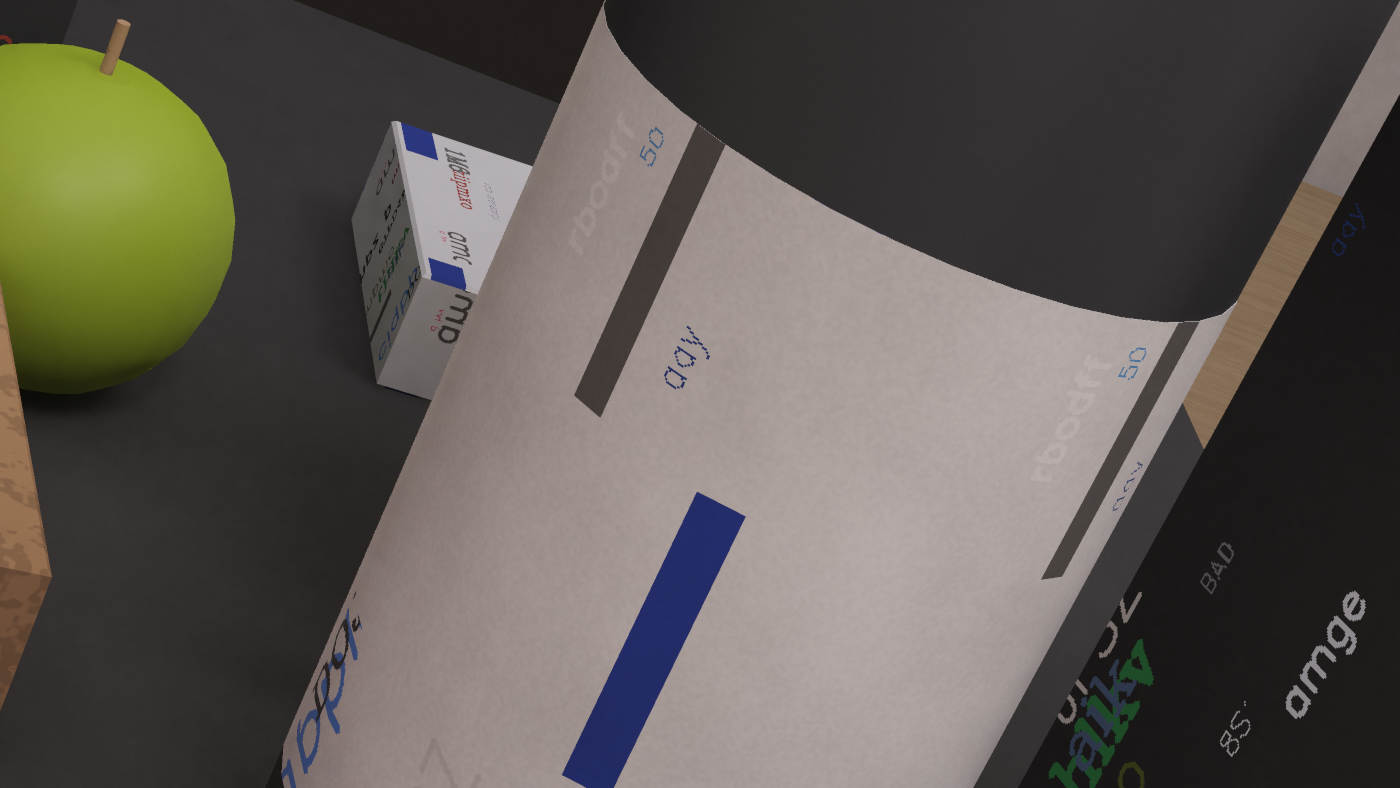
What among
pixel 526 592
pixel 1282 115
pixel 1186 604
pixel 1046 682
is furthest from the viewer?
pixel 1046 682

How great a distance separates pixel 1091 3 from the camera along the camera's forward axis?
0.33m

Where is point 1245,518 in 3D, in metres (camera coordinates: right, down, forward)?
(0.076, 0.017, 0.419)

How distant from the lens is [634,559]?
0.36 m

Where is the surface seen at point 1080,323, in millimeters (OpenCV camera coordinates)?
(44, -8, 345)

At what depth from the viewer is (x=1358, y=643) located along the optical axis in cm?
39.8

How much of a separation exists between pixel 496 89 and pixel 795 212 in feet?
1.61

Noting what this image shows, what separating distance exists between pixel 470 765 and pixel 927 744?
0.187ft

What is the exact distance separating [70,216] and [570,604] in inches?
7.68

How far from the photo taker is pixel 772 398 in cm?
34.7

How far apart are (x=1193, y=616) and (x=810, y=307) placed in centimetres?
10.8

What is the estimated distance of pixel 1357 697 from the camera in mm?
397

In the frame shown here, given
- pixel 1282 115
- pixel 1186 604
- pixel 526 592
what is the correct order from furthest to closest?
pixel 1186 604
pixel 526 592
pixel 1282 115

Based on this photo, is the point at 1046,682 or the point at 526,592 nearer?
the point at 526,592

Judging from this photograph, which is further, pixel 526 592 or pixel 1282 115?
pixel 526 592

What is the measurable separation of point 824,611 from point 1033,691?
0.910ft

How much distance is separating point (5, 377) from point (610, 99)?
0.542ft

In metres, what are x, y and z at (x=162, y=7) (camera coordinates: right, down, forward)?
(-0.138, -0.099, 0.770)

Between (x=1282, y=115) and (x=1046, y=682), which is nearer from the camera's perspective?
(x=1282, y=115)

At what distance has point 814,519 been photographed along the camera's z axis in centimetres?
35.1

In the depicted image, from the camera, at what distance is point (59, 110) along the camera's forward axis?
0.53 metres

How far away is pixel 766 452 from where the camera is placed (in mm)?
349

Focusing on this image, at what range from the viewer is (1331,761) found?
1.309 ft
